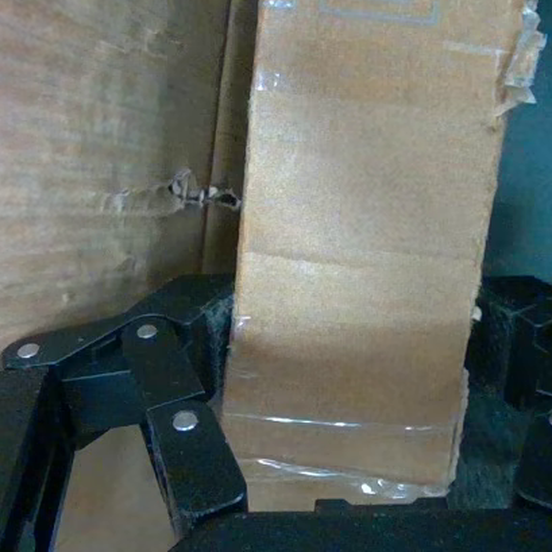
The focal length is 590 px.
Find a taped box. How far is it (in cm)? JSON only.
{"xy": [329, 416], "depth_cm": 13.2}
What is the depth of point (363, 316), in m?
0.13
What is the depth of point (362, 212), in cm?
12.5
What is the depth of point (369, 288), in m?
0.13
